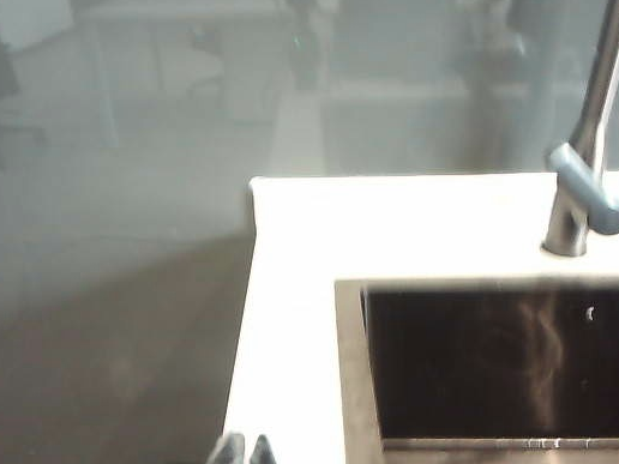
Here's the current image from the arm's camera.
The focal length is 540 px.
- viewer distance to pixel (251, 417): 36.7 cm
- estimated 3D distance, pixel (430, 325) to pixel (251, 417): 22.8 cm
- pixel (431, 131) depth estimate: 61.1 cm
